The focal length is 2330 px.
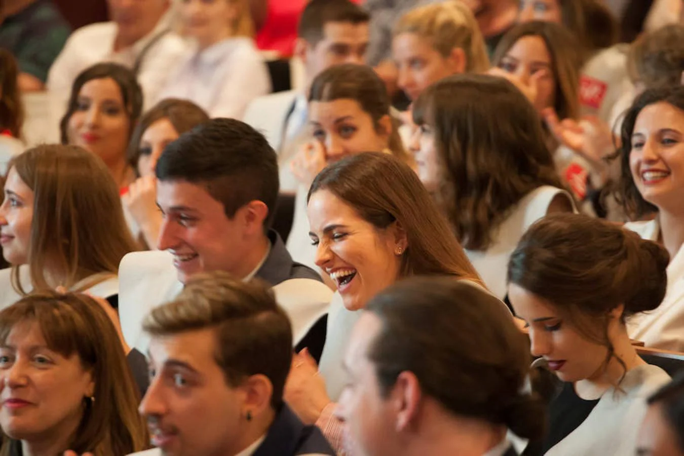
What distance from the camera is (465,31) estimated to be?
9.37 meters

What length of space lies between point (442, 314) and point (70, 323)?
1.91 meters

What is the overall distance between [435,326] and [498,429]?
187mm

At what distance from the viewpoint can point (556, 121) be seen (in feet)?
29.2

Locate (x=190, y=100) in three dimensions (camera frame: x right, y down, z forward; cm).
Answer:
(-64, -54, 980)

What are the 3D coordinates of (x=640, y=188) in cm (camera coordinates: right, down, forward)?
(85, -11, 662)

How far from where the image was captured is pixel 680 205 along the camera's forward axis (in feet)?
21.5

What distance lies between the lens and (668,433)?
3051 mm

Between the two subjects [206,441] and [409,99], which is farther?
[409,99]

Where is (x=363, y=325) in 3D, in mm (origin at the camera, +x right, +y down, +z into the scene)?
(31, 145, 3463)

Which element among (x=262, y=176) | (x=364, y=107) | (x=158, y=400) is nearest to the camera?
(x=158, y=400)

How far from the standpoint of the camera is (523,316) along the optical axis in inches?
189

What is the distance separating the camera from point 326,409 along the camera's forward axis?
5.05 metres

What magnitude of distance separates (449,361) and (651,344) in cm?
269

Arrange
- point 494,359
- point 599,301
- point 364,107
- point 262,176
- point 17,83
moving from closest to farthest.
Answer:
point 494,359
point 599,301
point 262,176
point 364,107
point 17,83

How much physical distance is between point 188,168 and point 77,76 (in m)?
4.06

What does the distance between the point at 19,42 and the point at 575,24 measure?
10.7ft

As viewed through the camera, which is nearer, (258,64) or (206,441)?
(206,441)

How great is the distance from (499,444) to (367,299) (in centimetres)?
187

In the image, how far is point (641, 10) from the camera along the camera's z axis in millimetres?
11297

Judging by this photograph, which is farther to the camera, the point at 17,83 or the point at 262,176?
the point at 17,83

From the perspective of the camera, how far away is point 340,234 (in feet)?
17.0

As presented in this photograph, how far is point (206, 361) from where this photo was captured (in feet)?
13.0
